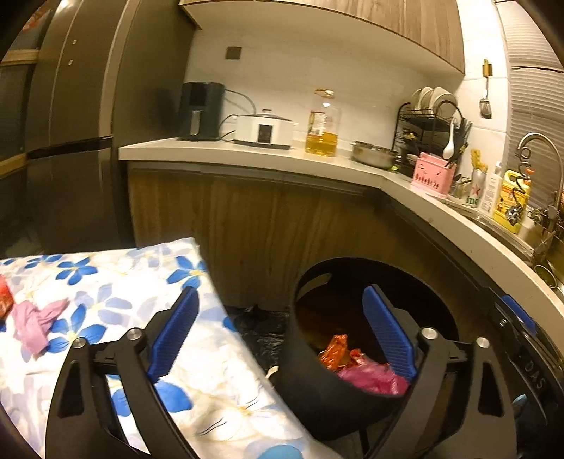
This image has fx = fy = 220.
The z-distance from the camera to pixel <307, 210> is 0.760 m.
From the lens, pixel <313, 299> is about 0.314 m away.
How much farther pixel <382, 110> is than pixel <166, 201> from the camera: 0.345 m.
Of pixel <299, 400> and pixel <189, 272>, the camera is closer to pixel <299, 400>.
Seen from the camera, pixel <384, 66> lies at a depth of 0.934 m.
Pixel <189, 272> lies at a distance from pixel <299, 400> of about 0.265 m.
